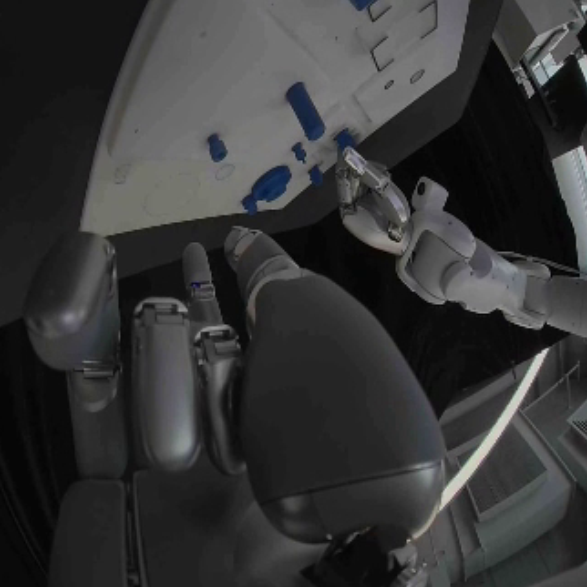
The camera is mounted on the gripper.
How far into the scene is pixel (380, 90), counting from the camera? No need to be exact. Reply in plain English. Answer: Roughly 245 mm from the viewpoint.
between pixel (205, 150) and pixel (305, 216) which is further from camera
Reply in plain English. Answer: Pixel (305, 216) is further away.
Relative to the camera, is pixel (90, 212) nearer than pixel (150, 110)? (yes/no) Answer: No.
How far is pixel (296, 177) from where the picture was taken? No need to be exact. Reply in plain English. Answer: The depth is 386 mm.
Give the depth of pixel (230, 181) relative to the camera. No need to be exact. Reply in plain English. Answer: Estimated at 274 mm.
